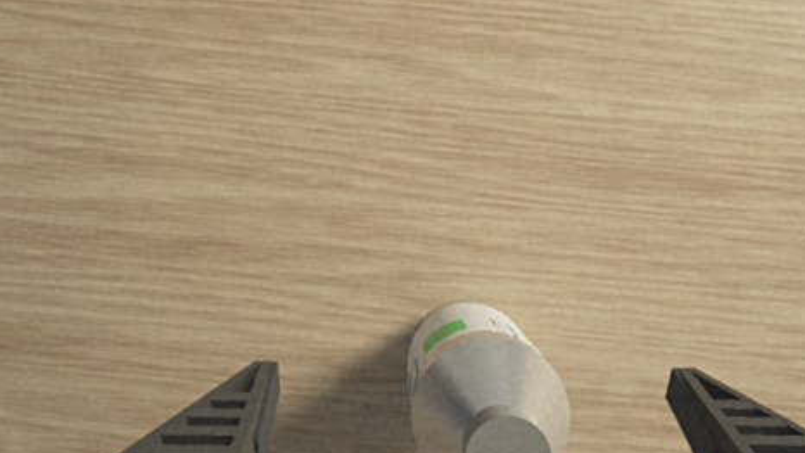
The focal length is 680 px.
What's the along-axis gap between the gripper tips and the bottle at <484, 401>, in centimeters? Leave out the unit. 9.5
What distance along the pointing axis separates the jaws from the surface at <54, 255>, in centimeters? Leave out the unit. 22.8
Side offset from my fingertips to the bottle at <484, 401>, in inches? right by 0.7
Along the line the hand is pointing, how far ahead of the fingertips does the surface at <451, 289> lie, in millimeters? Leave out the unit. 220
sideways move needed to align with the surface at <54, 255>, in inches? left by 8.2
